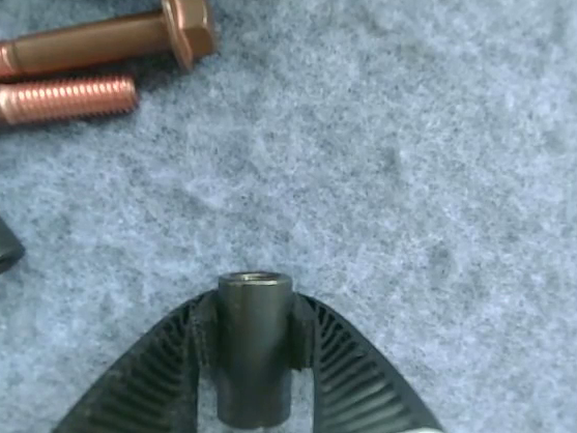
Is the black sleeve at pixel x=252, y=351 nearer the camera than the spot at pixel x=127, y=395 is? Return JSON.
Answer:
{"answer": false}
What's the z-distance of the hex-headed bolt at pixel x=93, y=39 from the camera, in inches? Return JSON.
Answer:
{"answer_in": 4.4}
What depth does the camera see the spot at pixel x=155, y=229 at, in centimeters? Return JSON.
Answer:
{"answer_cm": 12.2}
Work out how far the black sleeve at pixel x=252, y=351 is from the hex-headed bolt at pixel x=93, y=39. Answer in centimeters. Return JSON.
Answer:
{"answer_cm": 8.2}
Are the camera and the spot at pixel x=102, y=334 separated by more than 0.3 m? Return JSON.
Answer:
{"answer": false}
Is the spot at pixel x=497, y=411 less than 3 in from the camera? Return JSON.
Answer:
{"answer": false}
